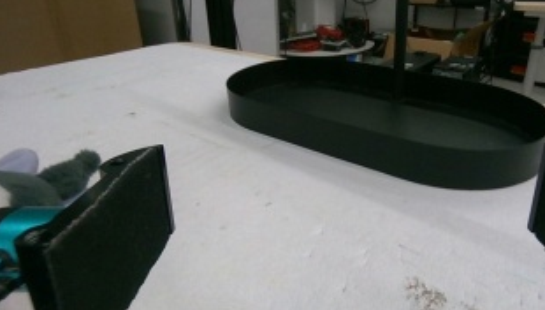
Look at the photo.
[INFO] direct distance the spot at pixel (283,203)–the spot at pixel (331,64) (mm): 242
[INFO] pixel of the tray: (394,122)
